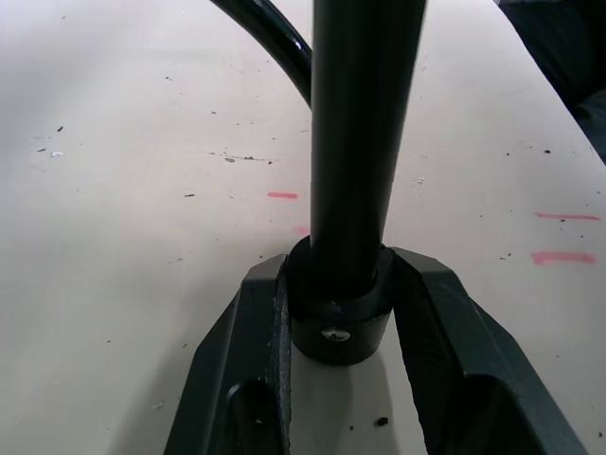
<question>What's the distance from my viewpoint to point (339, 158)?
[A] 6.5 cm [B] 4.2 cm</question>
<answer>A</answer>
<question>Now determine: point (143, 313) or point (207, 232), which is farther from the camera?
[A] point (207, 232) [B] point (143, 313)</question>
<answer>A</answer>
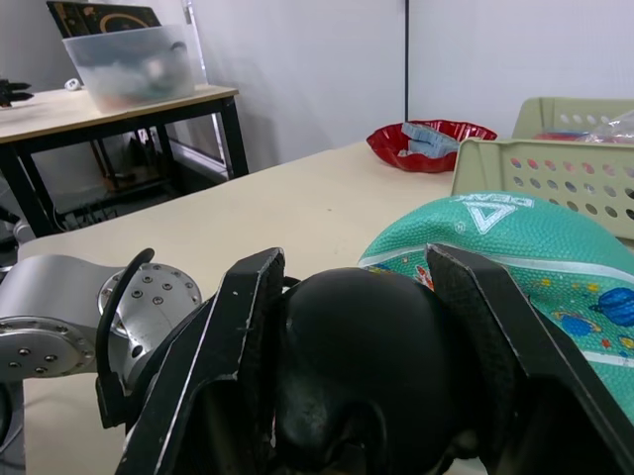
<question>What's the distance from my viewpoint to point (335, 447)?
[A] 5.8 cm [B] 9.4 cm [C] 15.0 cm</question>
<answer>A</answer>
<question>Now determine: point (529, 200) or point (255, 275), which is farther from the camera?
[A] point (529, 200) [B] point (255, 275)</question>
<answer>A</answer>
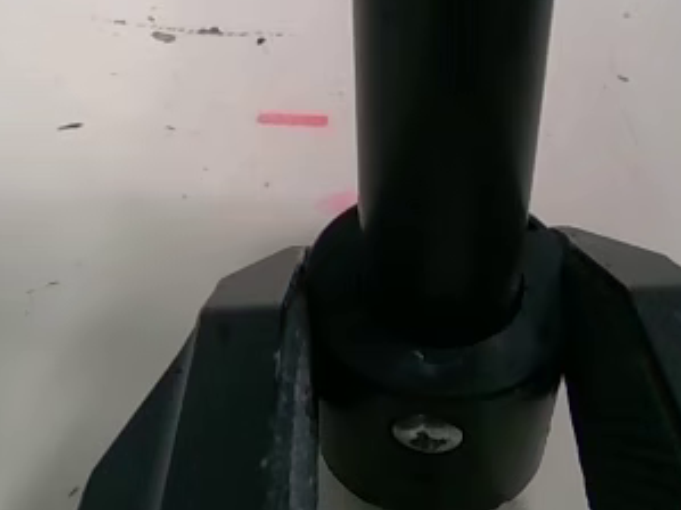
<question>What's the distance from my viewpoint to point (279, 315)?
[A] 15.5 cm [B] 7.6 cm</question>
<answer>B</answer>
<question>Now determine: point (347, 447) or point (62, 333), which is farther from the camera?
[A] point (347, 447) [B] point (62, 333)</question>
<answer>B</answer>
